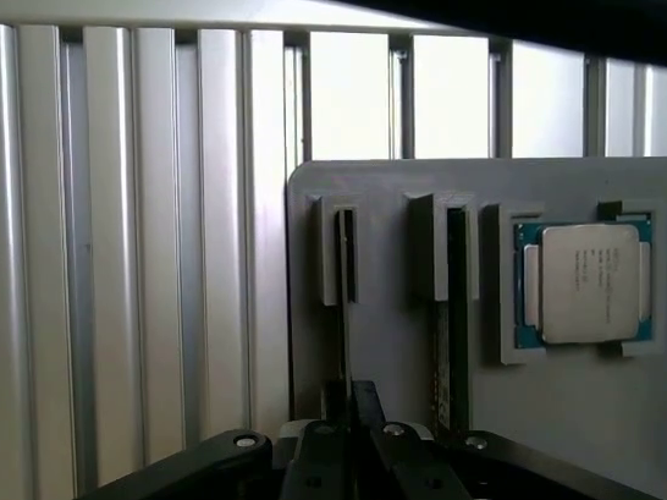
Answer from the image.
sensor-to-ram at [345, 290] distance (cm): 15.2
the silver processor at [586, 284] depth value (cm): 17.1
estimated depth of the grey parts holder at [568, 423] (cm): 18.6
